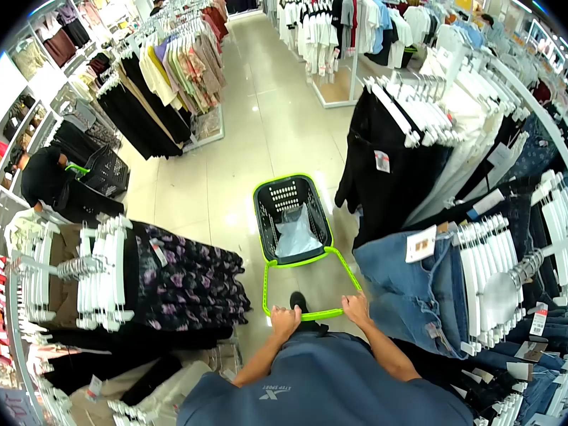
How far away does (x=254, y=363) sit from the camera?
17.40 inches

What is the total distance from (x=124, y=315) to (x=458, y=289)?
0.818 m

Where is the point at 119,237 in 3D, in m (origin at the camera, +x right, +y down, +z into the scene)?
(-0.452, 0.058, 0.469)

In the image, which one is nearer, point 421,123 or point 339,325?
point 421,123

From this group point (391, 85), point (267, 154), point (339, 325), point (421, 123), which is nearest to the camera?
point (421, 123)

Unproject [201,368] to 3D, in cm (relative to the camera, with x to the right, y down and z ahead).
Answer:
(-33.3, 60.6, 65.0)

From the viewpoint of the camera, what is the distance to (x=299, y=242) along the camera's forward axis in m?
1.379

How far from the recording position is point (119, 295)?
413mm

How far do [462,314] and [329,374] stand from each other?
0.352m

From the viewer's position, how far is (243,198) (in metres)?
1.877

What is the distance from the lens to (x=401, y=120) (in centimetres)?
49.7

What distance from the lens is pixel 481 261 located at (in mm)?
314

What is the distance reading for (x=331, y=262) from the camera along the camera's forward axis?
151.5cm

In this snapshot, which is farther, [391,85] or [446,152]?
[391,85]

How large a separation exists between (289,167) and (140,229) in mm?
1566

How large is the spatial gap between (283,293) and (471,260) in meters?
1.343

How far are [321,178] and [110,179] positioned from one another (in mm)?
2460

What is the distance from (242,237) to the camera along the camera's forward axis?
174.8 centimetres

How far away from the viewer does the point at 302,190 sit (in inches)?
56.35

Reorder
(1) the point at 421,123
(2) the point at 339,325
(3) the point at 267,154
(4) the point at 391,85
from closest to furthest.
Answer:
1. (1) the point at 421,123
2. (4) the point at 391,85
3. (2) the point at 339,325
4. (3) the point at 267,154

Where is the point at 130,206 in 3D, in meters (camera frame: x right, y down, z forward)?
(-1.776, -0.104, 2.067)

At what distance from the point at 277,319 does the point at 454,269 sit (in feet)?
1.681

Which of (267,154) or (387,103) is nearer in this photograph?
(387,103)
